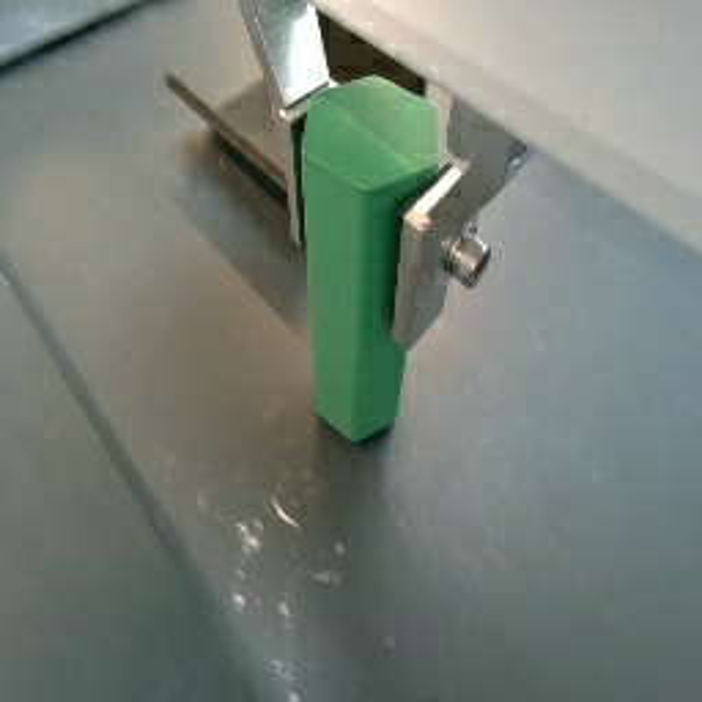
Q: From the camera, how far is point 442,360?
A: roughly 21.1 cm
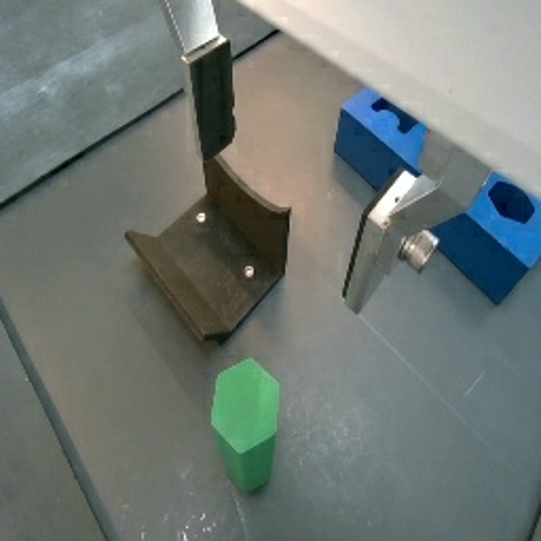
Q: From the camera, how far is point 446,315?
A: roughly 32.6 cm
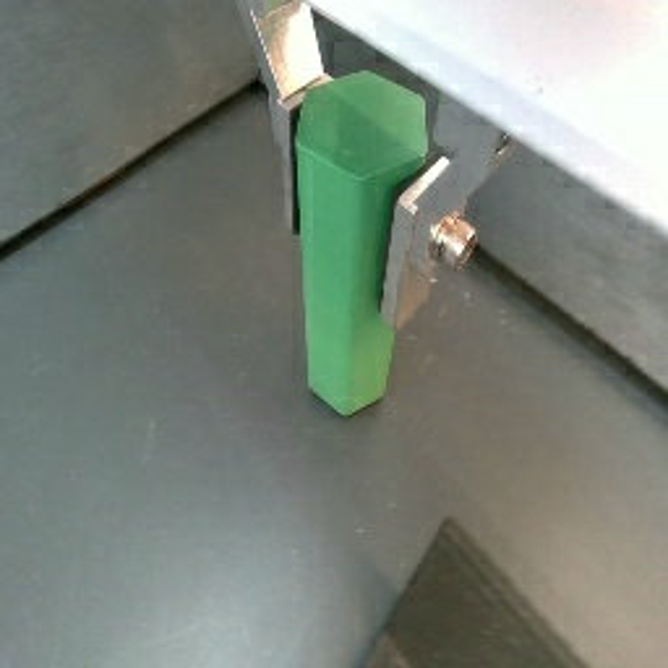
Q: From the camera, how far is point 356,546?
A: roughly 16.6 cm
